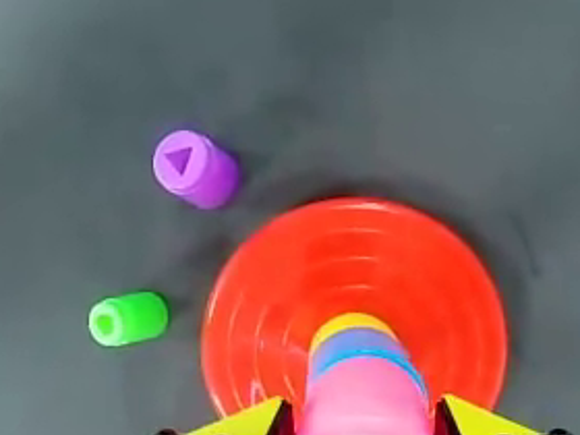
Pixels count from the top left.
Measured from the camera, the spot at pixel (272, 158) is 10.1 in away.
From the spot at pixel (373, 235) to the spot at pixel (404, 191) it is 1.5 in.
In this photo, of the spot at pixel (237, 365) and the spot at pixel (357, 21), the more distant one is the spot at pixel (357, 21).
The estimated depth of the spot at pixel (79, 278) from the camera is 10.5 in.
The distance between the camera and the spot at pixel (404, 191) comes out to 9.5 in.
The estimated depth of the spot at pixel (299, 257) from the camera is 8.8 in.
